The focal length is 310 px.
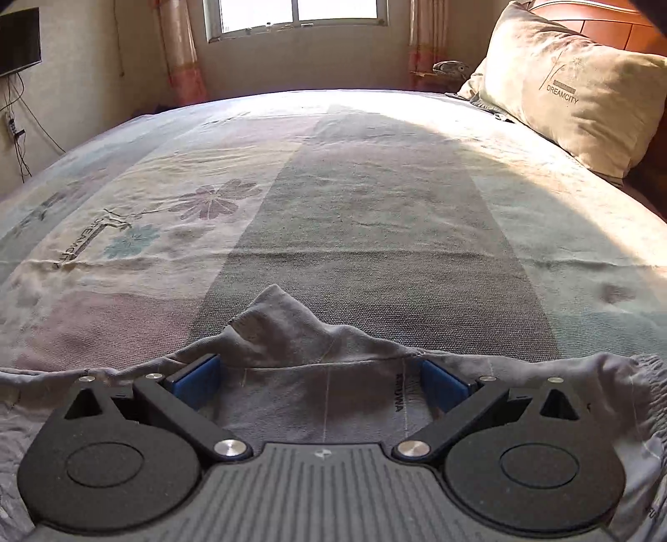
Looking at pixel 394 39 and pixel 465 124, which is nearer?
pixel 465 124

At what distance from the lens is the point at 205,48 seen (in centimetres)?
183.3

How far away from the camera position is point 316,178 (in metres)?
0.351

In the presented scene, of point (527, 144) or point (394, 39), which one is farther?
point (394, 39)

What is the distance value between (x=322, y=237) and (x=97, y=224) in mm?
312

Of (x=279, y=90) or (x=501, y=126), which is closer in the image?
(x=501, y=126)

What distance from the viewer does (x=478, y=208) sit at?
11.37 inches

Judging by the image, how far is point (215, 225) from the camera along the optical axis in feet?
0.955

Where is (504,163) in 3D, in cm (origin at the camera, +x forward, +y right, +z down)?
(39.7, 28.1, -19.1)

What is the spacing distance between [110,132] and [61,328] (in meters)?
1.361

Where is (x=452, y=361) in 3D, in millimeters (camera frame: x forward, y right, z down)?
(145, 66, 38)

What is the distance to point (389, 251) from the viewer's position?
23.7cm

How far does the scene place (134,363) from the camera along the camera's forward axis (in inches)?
6.72

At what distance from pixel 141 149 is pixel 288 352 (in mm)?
710

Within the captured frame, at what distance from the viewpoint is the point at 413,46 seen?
1635 millimetres

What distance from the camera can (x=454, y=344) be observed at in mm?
168

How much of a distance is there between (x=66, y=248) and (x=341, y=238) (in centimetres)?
34.1
